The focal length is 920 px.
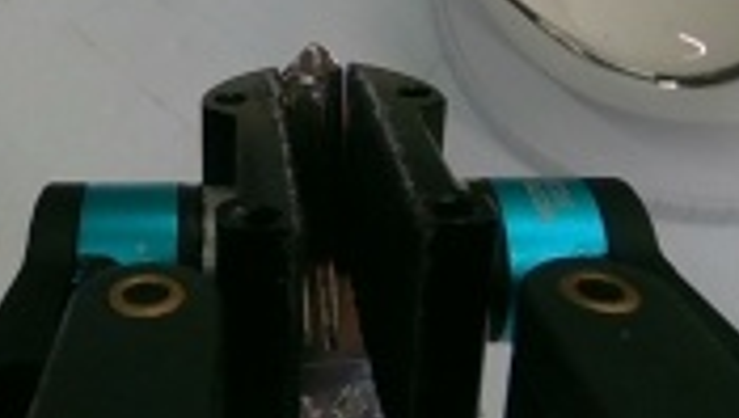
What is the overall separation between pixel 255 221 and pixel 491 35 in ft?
0.805

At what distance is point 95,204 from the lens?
0.088 metres

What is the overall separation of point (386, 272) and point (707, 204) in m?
0.225

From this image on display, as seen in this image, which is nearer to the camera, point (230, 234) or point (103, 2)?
point (230, 234)

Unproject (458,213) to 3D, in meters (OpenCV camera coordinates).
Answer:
(0.007, 0.000, 0.083)

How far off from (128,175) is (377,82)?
0.225m

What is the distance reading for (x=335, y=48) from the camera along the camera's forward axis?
0.334 metres

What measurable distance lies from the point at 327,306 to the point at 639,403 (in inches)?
2.02

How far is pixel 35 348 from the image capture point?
0.074 meters

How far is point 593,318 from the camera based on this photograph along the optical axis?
0.072 meters

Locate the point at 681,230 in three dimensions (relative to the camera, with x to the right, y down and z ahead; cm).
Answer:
(9.5, 0.5, 30.6)

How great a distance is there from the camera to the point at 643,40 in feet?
1.029

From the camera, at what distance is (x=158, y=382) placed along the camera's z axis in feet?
0.202

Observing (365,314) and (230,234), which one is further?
(365,314)

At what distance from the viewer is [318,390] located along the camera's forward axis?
0.344 feet

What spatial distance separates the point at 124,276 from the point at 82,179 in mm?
269

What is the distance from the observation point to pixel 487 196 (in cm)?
9.3

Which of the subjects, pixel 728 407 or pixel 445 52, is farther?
pixel 445 52

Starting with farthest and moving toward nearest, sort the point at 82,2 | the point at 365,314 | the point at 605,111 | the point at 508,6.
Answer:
1. the point at 82,2
2. the point at 605,111
3. the point at 508,6
4. the point at 365,314

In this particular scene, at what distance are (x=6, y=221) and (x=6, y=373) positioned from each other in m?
0.272

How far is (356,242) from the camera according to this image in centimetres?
10.7

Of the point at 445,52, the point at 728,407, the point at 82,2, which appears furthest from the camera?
the point at 82,2

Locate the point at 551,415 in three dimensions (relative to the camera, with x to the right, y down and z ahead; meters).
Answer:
(0.013, 0.015, 0.072)
